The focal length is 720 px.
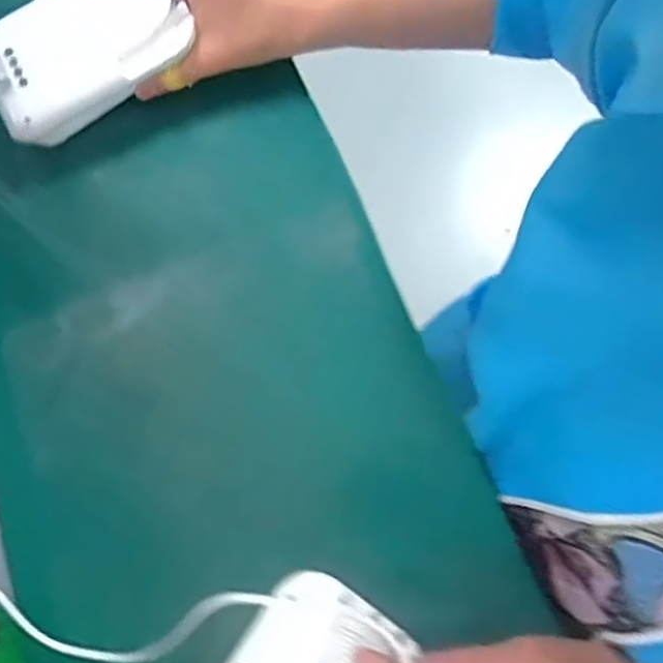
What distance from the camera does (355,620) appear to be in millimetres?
427

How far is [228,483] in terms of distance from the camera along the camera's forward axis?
0.46 meters

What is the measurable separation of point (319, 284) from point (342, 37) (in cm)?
18.7

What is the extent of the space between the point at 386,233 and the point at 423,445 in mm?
848

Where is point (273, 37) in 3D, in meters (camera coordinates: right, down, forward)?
(-0.043, -0.213, 0.492)

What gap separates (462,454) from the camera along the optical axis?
470 mm

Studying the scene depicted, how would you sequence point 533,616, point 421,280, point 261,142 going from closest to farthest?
point 533,616 → point 261,142 → point 421,280

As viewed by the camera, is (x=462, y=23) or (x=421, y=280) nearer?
(x=462, y=23)

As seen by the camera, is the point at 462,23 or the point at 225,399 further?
the point at 462,23

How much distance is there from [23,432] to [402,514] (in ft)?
0.80

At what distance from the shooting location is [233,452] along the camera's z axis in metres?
0.47

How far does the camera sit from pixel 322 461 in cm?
46.9

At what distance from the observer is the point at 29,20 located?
1.577ft

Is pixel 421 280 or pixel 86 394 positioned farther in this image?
pixel 421 280

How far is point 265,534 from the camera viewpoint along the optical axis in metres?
0.46

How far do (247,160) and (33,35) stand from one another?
17.8cm

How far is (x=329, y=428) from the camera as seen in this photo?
47.2 centimetres

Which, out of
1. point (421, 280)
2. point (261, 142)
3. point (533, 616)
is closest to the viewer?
point (533, 616)

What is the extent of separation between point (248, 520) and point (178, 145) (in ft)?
0.89

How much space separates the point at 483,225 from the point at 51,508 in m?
1.00

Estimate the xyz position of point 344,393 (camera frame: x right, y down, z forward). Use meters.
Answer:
(0.007, 0.037, 0.475)

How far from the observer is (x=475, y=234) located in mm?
1303

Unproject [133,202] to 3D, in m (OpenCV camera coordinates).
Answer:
(-0.145, -0.096, 0.506)
